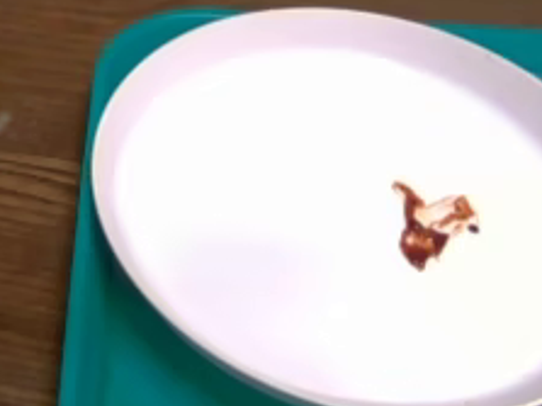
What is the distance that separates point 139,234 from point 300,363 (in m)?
0.07

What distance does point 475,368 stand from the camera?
0.25 metres

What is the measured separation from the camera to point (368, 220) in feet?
0.94

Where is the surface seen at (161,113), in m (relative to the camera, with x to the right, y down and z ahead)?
(-0.041, -0.033, 0.292)

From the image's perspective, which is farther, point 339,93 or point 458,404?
point 339,93

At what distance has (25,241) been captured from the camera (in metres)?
0.26

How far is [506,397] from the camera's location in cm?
23.9

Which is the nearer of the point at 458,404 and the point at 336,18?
the point at 458,404

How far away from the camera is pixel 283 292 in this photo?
0.855 feet

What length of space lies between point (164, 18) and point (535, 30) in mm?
161

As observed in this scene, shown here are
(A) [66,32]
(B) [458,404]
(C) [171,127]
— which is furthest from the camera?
(A) [66,32]

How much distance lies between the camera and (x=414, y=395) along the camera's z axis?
244 millimetres

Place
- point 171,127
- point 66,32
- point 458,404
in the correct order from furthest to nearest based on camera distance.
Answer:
point 66,32 > point 171,127 > point 458,404

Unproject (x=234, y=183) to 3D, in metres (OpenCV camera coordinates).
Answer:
(-0.014, -0.007, 0.288)

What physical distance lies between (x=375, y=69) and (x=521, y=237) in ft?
0.29

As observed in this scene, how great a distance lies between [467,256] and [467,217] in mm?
18

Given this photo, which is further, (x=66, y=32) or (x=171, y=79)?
(x=66, y=32)

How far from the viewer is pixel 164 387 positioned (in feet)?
0.77

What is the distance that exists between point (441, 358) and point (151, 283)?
0.09 meters

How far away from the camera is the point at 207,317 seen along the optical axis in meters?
0.25

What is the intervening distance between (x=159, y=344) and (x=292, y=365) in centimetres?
4.1

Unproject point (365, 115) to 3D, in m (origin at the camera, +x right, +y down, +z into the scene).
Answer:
(0.035, -0.035, 0.323)

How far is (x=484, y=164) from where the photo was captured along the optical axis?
31.4 centimetres
